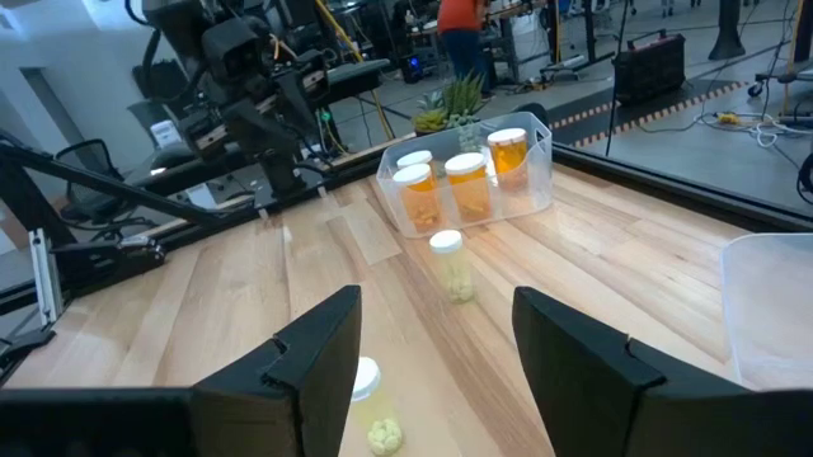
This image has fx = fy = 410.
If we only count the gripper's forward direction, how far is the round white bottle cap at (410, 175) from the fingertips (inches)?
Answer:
14.8 inches.
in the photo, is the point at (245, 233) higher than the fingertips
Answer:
Yes.
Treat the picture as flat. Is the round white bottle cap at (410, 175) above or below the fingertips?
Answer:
Above.
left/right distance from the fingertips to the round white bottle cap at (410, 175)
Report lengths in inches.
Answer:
0.1 inches to the left.
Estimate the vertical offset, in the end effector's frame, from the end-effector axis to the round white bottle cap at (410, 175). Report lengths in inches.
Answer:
2.1 inches down.
